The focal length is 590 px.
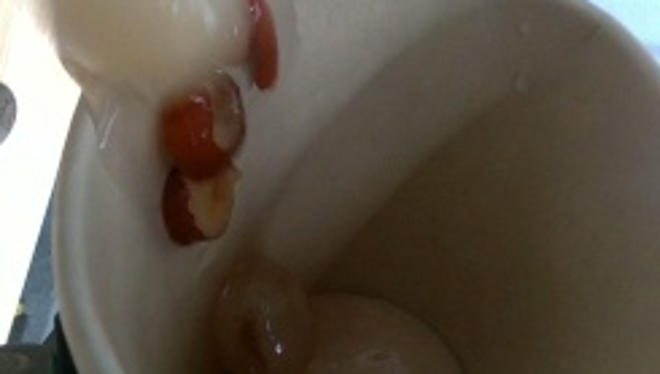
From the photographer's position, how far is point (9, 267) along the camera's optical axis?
436 mm

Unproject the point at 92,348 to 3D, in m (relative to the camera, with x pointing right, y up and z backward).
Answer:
(-0.025, -0.017, -0.060)

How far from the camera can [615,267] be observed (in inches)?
3.50

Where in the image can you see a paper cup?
(486, 227)

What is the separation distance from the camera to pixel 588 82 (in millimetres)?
96

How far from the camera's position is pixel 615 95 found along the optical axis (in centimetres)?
9.2

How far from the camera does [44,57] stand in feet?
1.299

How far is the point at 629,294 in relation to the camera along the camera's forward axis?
8.5 centimetres

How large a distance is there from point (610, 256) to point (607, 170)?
0.013m

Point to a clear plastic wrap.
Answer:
[136,6]

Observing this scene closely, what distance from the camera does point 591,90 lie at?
96 millimetres

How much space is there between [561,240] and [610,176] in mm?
14

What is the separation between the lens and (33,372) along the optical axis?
0.066 m

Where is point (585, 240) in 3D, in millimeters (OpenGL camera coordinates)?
(41, -9, -96)
